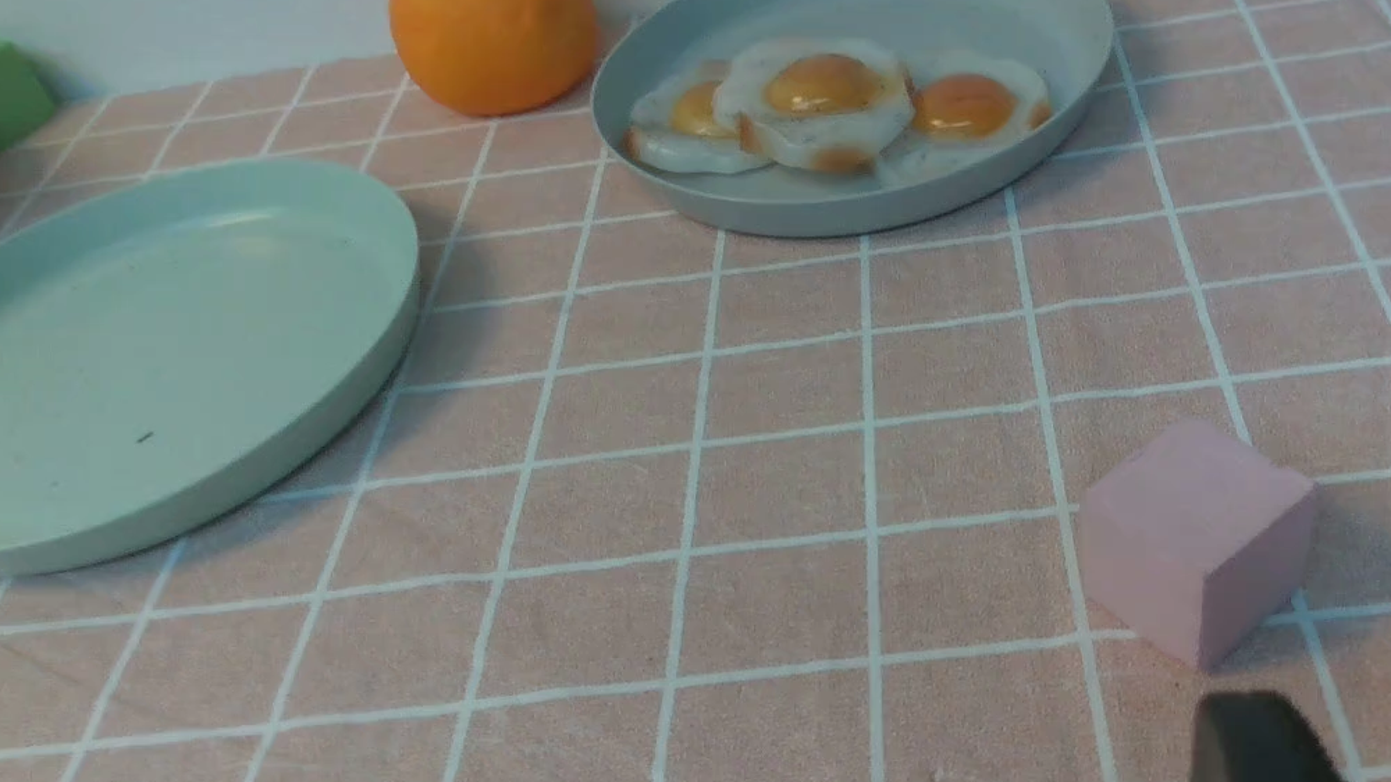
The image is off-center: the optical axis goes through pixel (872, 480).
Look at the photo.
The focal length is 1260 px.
[request] Where is the fried egg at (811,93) located with respect to the camera? Answer as x, y, z in cm, with axes x right, y up, z backward.
[reply] (-2.1, 13.1, -42.8)
